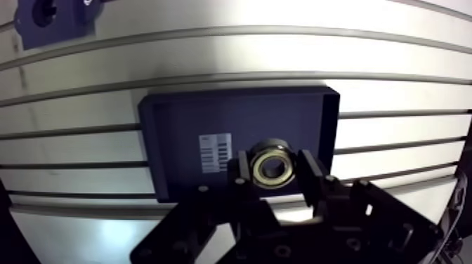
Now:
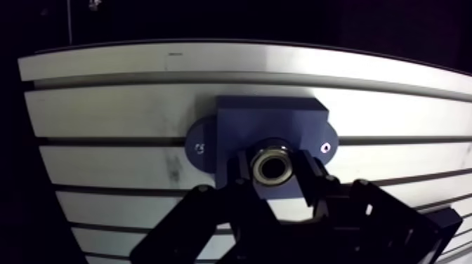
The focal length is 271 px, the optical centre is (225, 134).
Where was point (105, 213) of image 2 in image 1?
out of view
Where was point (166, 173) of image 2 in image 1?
[13, 47]
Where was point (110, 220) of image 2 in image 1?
out of view
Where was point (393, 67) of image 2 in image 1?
out of view
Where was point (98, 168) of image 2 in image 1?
out of view
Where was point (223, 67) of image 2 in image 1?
out of view
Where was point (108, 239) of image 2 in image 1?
out of view
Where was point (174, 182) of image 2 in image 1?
[17, 53]
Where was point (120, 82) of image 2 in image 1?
out of view
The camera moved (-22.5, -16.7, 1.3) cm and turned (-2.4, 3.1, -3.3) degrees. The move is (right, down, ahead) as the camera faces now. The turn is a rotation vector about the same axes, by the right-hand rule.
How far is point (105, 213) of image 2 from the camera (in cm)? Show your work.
Same point in image 1: out of view, so can't triangulate
Depth: about 23.3 cm
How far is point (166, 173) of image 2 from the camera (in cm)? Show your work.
Same point in image 1: (13, 47)
Lens distortion: too large to triangulate
Depth: about 21.5 cm
